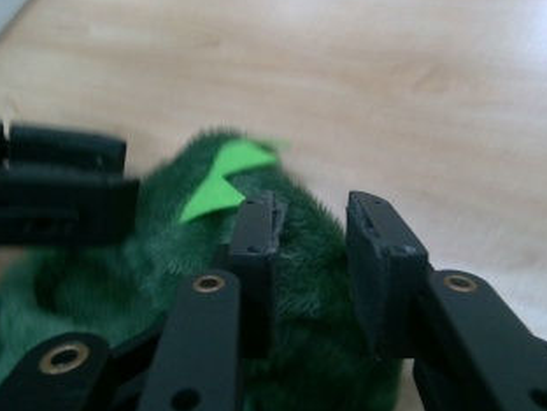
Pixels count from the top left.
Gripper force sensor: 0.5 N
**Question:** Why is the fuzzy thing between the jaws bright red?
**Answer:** It isn't red; the fuzzy thing is dark green.

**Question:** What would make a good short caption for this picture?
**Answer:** Robot grippers handling a fuzzy green item

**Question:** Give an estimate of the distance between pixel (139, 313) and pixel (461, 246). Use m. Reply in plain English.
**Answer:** ~0.103m

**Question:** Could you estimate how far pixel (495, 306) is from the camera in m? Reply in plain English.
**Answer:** About 0.062m.

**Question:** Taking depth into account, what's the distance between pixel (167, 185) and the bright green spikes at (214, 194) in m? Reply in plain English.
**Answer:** Around 0.027m.

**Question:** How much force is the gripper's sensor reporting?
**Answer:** The gripper's force sensor reads 0.5 N.

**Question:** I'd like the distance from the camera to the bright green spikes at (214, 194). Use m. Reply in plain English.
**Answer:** Roughly 0.097m.

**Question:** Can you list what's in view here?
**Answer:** Green plush item with spikes, black grippers, wood-look surface

